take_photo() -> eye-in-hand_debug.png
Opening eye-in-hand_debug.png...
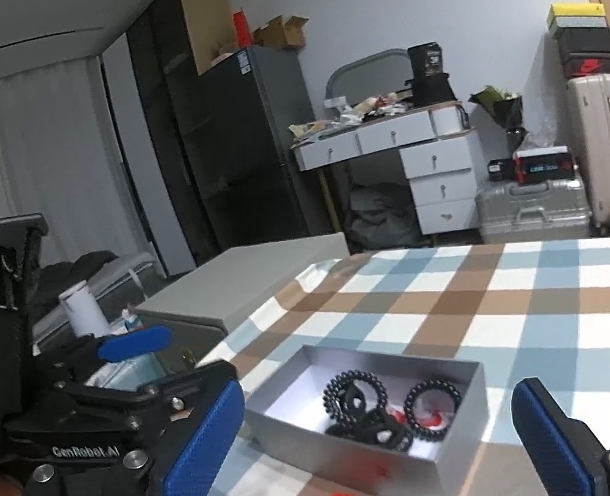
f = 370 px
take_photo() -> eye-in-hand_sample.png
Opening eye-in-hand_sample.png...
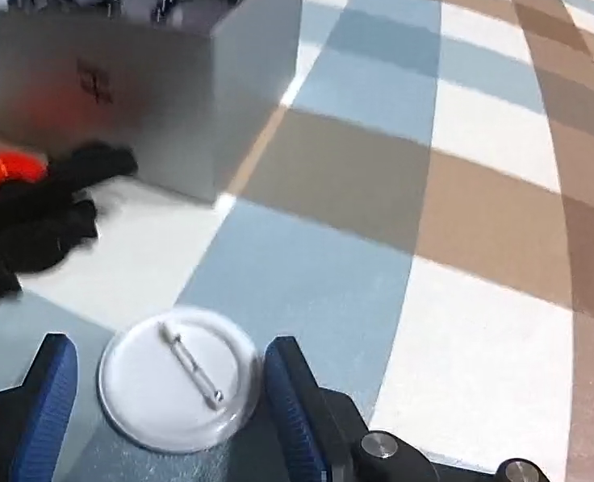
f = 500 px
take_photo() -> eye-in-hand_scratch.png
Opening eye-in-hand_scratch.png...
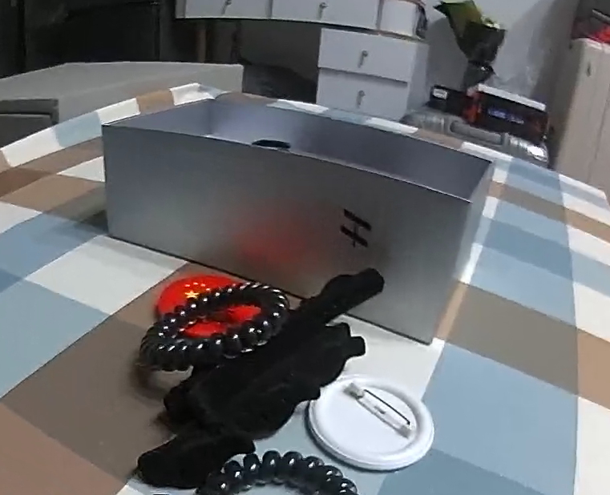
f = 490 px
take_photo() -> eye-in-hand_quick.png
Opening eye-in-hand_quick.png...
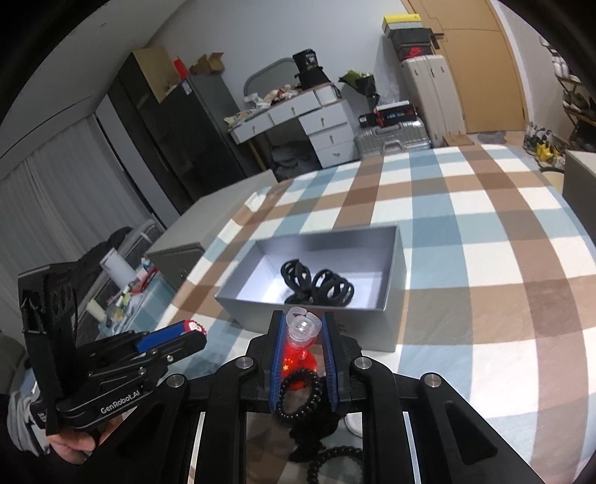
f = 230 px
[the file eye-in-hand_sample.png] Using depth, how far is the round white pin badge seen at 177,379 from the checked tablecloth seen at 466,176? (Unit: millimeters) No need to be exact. ~139 mm
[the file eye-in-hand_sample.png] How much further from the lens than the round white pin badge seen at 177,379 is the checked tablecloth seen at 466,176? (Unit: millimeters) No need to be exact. ~74 mm
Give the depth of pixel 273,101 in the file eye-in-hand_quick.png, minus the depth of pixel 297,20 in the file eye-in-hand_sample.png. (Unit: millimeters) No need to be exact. 1319 mm
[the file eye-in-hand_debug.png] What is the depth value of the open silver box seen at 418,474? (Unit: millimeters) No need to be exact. ~181 mm
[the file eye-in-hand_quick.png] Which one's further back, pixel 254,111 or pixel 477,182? pixel 254,111
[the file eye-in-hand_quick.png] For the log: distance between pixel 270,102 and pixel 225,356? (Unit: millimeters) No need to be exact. ~1870 mm
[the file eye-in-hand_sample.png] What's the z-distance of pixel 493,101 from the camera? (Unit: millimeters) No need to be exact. ~240 mm
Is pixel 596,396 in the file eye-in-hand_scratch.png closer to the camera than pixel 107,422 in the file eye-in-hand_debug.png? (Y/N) N
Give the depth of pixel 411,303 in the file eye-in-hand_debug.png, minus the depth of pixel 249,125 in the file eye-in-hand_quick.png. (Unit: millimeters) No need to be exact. -1120 mm
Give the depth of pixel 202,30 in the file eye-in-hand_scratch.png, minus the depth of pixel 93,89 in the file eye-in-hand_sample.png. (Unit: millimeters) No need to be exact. 1856 mm
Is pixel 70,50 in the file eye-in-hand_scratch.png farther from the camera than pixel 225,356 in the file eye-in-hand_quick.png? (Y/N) Y
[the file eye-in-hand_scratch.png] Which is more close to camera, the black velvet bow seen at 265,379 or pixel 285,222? the black velvet bow seen at 265,379
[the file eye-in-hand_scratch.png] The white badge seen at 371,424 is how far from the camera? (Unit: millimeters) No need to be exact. ~152 mm
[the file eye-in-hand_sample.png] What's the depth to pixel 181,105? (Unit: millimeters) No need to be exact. ~138 mm
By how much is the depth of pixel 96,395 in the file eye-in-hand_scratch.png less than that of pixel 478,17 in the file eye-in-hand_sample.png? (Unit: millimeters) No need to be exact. 169 mm
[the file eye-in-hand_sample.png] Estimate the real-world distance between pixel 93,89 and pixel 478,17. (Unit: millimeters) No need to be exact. ~292 mm
